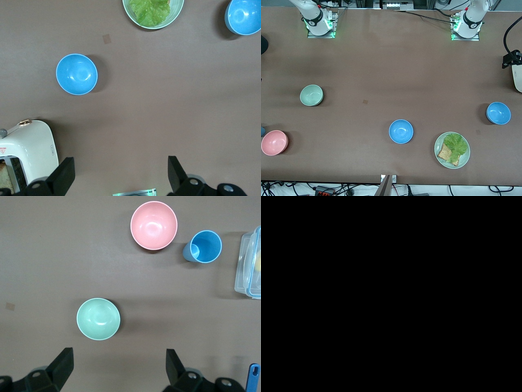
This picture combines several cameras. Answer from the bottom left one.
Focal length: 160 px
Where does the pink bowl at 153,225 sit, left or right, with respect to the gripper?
right
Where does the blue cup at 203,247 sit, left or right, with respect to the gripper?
right
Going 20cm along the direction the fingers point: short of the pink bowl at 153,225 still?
yes
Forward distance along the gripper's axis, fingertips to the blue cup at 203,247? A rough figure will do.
33cm
